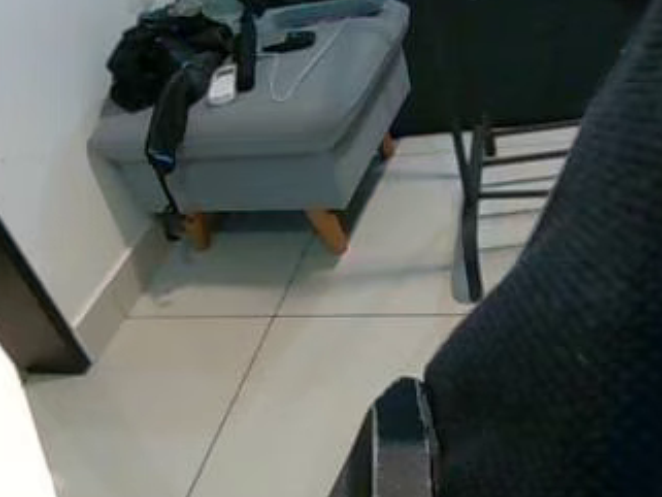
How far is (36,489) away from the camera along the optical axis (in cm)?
133.5

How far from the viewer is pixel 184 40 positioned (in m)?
1.54

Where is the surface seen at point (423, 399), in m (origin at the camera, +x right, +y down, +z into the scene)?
(0.010, 0.015, 0.086)

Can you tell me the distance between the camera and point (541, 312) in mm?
68

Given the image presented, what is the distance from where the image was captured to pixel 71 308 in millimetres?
1517

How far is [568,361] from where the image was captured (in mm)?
64

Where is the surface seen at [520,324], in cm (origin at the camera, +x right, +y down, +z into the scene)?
(1.6, 0.6, 7.0)

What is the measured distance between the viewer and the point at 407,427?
8.1cm

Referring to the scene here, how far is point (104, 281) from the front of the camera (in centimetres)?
159.6

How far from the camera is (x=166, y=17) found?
154.5cm

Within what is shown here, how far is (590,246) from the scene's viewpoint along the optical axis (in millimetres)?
65

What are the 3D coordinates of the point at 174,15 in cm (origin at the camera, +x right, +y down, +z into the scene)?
(-27.7, -41.6, 155.3)
